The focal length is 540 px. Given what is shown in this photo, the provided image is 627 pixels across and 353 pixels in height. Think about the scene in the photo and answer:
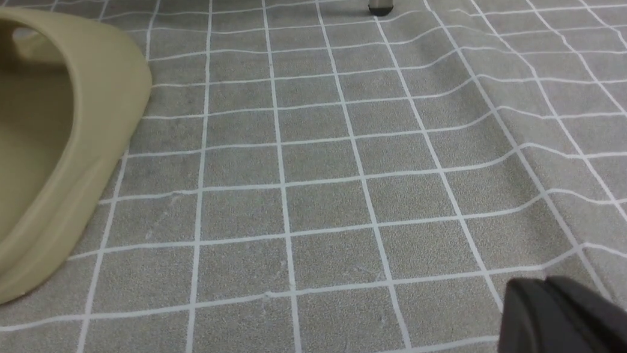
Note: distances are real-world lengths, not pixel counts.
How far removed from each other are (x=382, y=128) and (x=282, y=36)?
0.15 meters

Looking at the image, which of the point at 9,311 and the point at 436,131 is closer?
the point at 9,311

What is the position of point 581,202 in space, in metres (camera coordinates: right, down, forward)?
(0.152, 0.015, 0.309)

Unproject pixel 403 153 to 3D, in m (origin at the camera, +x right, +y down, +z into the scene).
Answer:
(0.057, -0.015, 0.344)

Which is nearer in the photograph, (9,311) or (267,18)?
(9,311)

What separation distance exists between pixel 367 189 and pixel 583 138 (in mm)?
150

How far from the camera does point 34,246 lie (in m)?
0.26

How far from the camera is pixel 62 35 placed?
0.32 metres

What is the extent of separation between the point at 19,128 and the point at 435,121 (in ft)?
0.88

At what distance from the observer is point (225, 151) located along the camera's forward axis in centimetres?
34.8

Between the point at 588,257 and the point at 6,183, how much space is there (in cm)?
31.3

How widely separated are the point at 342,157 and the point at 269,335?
0.433ft

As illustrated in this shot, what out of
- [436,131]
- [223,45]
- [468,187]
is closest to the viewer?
[468,187]

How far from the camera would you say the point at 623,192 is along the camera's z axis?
1.041ft

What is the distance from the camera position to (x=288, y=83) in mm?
407

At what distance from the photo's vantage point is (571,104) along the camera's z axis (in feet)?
1.25

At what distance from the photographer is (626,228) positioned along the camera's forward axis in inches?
11.68

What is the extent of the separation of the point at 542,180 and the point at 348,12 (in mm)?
249

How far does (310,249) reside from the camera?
286mm

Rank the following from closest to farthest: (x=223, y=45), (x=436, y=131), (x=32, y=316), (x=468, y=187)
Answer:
(x=32, y=316) < (x=468, y=187) < (x=436, y=131) < (x=223, y=45)

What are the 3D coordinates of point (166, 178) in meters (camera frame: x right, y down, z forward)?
(-0.089, 0.001, 0.331)

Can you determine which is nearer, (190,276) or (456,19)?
(190,276)

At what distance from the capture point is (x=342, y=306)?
10.20 inches
